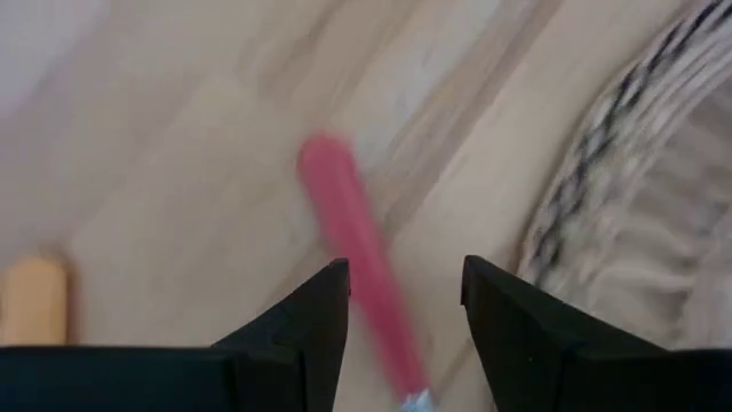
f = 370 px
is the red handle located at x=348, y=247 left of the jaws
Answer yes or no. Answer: Yes
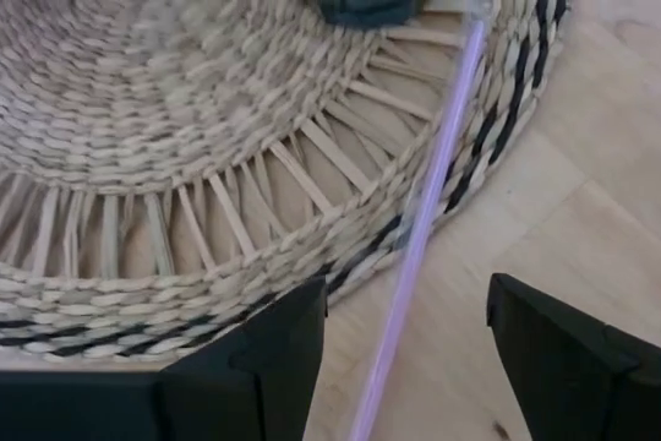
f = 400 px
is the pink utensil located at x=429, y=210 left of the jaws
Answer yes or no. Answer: No
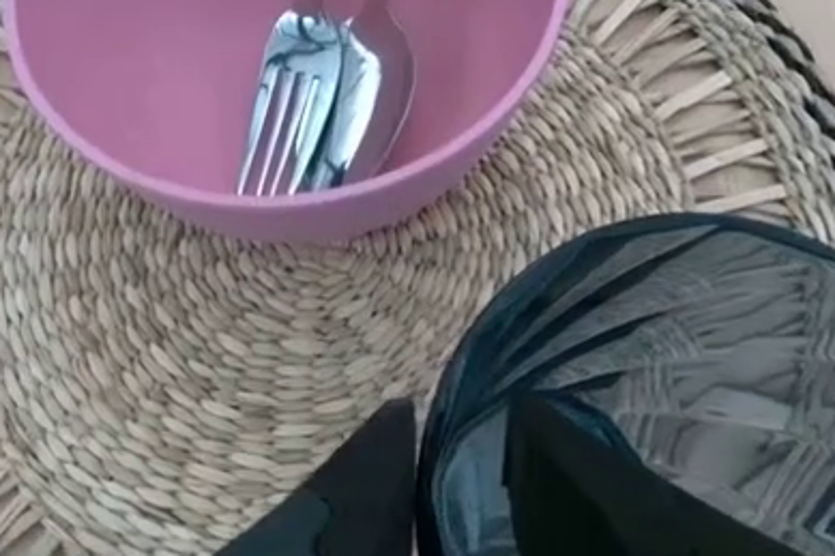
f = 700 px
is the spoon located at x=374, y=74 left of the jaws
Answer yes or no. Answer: Yes
